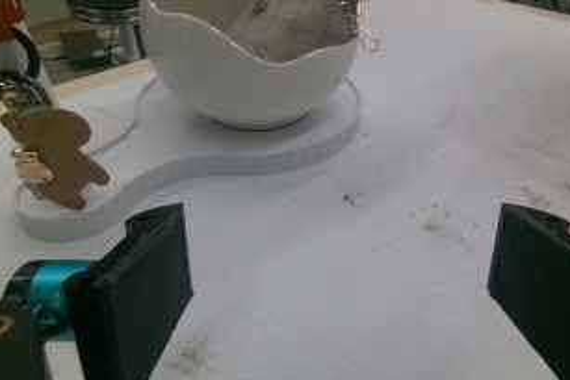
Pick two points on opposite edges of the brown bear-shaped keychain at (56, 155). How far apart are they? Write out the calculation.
Physical span ≈ 3.3 cm
Opposite edges: (17, 170), (83, 145)
Span in pixels = sqrt((83 - 17)^2 + (170 - 145)^2) = 71 px
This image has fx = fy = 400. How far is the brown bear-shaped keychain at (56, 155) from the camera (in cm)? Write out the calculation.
Distance = focal length * physical span / span in pixels = 400 * 3.3 / 71 = 18.6 cm
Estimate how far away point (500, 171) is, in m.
0.28
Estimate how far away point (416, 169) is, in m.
0.27
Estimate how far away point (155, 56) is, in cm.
23.6
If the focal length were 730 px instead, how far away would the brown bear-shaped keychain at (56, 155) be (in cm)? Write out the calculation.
Distance = focal length * physical span / span in pixels = 730 * 3.3 / 71 = 33.9 cm
